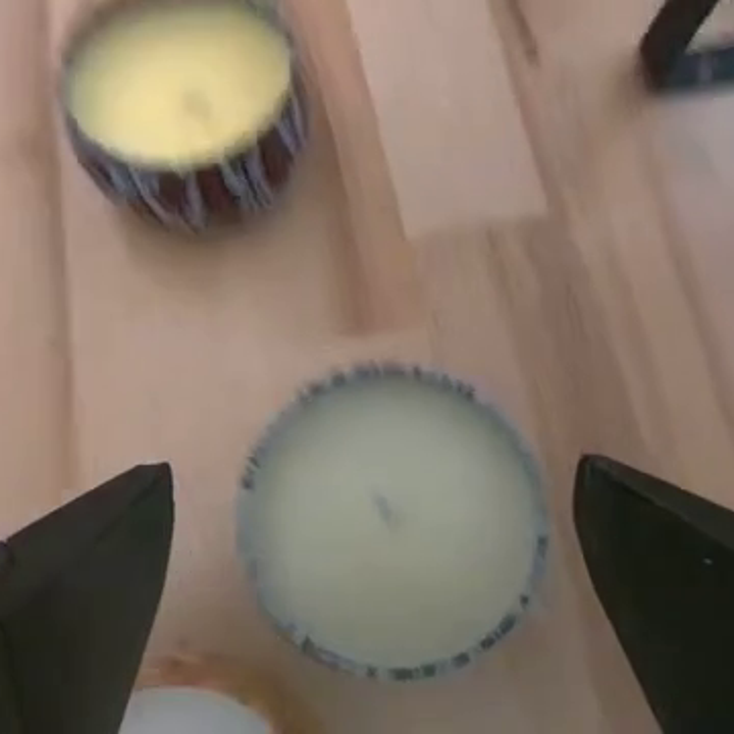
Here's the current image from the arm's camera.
to reach the tin @ (x=388, y=516) the gripper should move how much each direction in its frame
[m]
0.004 m to the right, then 0.019 m down, then 0.019 m forward.
